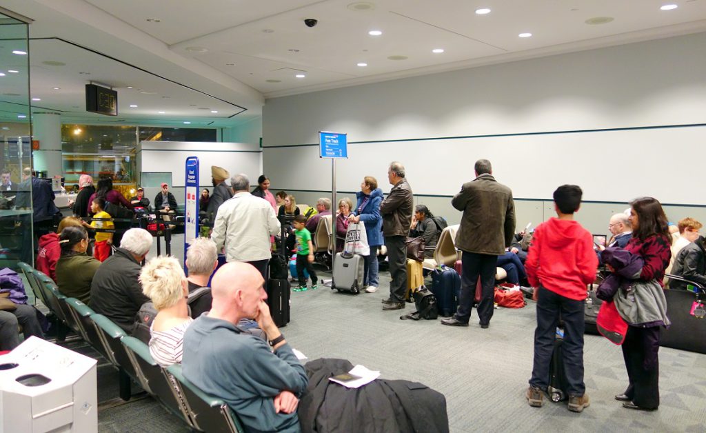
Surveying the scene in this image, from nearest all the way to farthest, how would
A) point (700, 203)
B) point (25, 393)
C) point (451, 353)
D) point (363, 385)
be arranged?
point (25, 393), point (363, 385), point (451, 353), point (700, 203)

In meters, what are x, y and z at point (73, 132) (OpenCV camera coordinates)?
(-10.65, -3.22, 19.77)

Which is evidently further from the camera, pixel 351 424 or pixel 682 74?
pixel 682 74

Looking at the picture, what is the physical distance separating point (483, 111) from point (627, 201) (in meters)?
2.80

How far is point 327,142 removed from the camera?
26.2 ft

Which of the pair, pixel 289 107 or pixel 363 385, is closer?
pixel 363 385

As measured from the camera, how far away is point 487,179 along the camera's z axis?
529 centimetres

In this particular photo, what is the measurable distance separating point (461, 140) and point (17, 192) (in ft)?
22.5

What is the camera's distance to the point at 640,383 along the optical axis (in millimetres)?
3494

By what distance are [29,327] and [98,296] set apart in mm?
801

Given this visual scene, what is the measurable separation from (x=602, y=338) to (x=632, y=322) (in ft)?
6.56

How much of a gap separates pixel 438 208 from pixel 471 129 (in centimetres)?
156

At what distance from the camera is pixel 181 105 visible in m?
14.6

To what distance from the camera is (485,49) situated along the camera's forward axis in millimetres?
8320

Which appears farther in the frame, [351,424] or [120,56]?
[120,56]

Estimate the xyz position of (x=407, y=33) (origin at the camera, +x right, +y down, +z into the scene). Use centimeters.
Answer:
(78, -262, 744)

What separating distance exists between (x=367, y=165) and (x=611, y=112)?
190 inches

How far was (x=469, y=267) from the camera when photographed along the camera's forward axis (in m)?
5.30

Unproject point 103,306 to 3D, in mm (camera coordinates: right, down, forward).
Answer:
(-1728, 624, 3598)

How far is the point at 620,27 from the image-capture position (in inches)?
278

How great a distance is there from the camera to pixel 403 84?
406 inches

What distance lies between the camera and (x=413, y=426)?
2.34 m

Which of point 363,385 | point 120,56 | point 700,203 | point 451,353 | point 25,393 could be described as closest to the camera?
point 25,393
